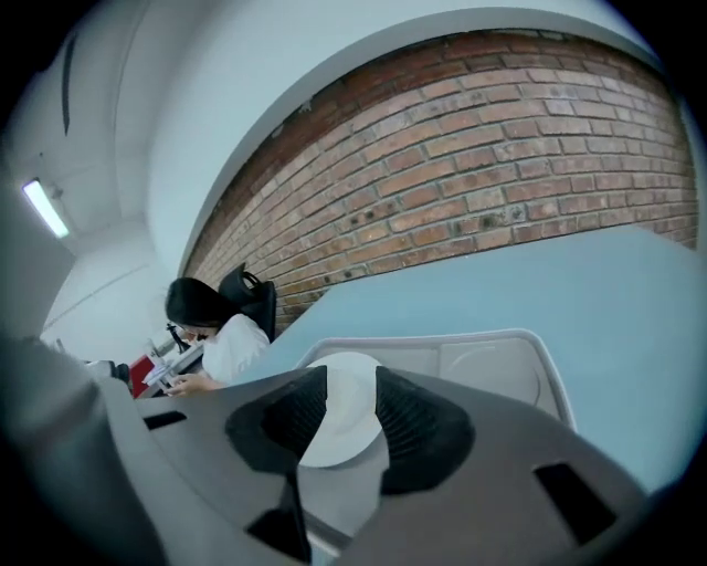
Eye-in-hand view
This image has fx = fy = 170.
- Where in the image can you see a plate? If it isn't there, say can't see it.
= <345, 367>
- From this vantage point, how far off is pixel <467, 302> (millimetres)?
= 277
